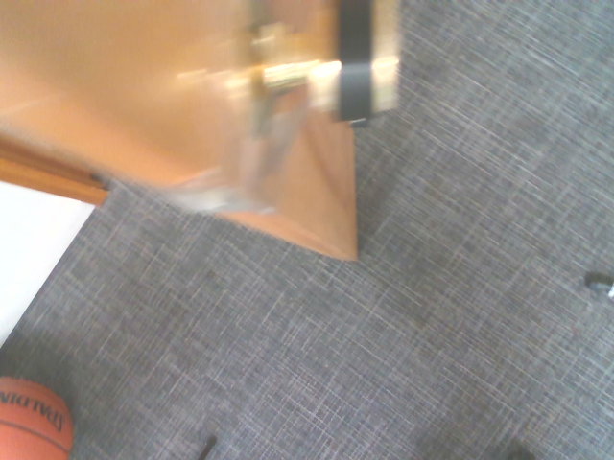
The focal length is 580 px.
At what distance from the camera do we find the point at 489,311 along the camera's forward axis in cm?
112.3

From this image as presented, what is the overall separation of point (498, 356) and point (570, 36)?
642mm

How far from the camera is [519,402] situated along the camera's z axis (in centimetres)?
110.5

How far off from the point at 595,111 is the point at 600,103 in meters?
0.019

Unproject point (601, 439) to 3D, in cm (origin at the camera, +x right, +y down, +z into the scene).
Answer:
(54.2, 39.9, 108.5)

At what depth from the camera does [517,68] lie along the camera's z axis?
1.160 m

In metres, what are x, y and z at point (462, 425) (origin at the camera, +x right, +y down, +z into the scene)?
(0.293, 0.383, 1.113)

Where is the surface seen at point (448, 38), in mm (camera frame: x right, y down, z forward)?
(283, -375, 1182)

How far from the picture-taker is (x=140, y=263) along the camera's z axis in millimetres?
1209

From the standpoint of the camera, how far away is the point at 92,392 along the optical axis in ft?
3.949

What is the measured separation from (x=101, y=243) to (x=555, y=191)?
91.9 centimetres

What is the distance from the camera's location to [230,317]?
1.179m

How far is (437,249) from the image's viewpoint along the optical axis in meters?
1.142

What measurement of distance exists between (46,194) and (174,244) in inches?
10.27

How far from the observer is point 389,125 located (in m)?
1.176

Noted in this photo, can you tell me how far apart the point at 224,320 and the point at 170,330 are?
4.47 inches

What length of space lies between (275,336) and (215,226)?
25.6 centimetres

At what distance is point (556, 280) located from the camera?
43.90 inches
